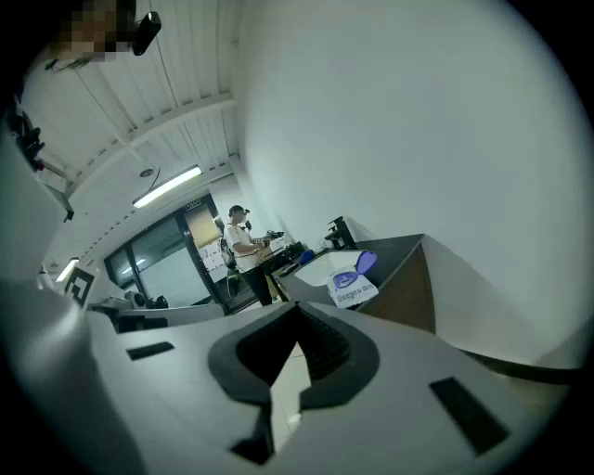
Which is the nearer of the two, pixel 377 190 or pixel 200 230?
pixel 377 190

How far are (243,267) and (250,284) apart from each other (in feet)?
0.788

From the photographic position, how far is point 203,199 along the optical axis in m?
2.617

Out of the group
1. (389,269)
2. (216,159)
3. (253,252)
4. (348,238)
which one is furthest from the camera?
(216,159)

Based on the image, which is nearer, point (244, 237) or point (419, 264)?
point (419, 264)

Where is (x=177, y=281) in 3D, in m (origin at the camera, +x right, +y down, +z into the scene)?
(-2.517, 0.979, 2.347)

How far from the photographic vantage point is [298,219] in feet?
4.523

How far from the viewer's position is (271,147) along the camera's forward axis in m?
1.138

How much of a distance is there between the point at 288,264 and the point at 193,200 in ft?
8.561

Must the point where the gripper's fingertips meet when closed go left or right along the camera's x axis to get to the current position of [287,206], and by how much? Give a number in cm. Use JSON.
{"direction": "left", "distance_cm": 10.1}

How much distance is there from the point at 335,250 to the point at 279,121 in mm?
985

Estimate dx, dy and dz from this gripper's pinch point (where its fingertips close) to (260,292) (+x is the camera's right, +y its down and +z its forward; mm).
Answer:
(-475, 698, 1614)

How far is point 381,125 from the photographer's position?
1.146ft

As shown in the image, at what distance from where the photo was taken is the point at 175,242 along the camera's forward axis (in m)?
2.408

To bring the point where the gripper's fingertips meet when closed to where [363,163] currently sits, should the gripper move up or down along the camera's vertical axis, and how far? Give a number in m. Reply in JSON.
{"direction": "up", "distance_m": 0.350}

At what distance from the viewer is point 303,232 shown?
4.687 ft

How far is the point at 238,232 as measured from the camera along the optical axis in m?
1.736

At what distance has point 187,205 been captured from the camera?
99.03 inches

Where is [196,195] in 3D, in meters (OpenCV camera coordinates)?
(-2.085, -0.824, 2.475)

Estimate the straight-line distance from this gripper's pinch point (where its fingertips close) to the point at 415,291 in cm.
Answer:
53.6

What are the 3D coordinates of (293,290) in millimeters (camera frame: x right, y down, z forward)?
(-16, 241, 581)

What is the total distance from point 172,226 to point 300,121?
3.220 m

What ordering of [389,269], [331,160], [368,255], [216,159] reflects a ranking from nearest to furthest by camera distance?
[389,269] < [368,255] < [331,160] < [216,159]

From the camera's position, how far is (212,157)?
7.003 ft

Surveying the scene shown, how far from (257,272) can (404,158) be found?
1.764 meters

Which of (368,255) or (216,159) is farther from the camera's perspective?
(216,159)

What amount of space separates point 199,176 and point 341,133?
289.6 centimetres
